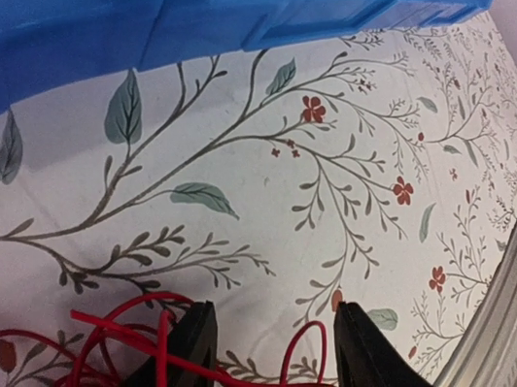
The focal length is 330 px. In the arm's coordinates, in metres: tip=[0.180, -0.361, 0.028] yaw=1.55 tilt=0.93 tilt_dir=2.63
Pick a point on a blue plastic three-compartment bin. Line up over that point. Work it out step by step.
Blue plastic three-compartment bin: pixel (74, 1)
Where the gripper would land: (240, 307)
Error right in the picture ≈ -0.069 m
Error up in the picture ≈ 0.064 m
Picture right, in the arm's axes = (cos(yaw), sin(yaw)) = (cos(1.55), sin(1.55)) = (0.021, 1.000)
Picture up, in the arm's axes = (-sin(yaw), cos(yaw)) = (-1.000, 0.021)
Move = error right × picture right + error up × picture up = -0.069 × (0.021, 1.000) + 0.064 × (-1.000, 0.021) = (-0.065, -0.068) m
New position = tip + move = (0.180, -0.361) + (-0.065, -0.068) = (0.115, -0.429) m
Distance to move = √((-0.065)² + (-0.068)²) = 0.094 m
Already lined up (within 0.02 m)? 0.094 ≥ 0.02, so no
